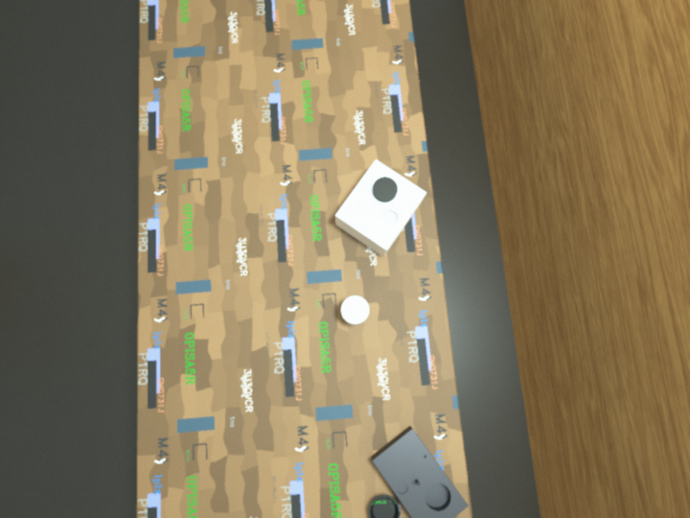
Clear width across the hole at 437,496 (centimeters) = 4.0
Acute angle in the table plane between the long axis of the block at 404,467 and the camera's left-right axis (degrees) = 54
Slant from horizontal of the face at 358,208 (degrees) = 0
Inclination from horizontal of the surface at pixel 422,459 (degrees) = 3
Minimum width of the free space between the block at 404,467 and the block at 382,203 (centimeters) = 28.4
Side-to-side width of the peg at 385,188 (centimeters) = 4.2
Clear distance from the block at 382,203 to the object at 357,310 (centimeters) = 8.6
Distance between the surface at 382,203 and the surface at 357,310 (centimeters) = 18.1
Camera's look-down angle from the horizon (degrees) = 79
